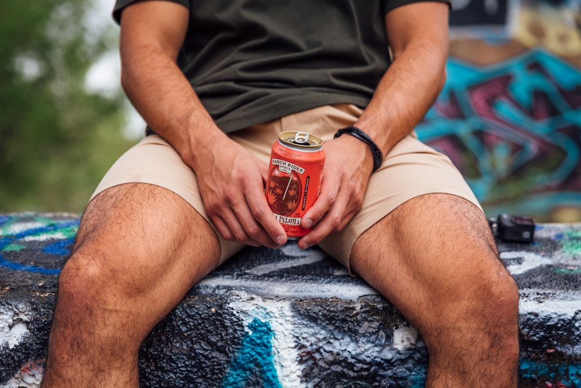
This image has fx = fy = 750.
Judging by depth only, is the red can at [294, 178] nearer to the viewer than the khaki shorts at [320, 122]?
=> Yes.
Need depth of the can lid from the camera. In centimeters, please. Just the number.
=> 83.6
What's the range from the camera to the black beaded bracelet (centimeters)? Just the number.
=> 94.0
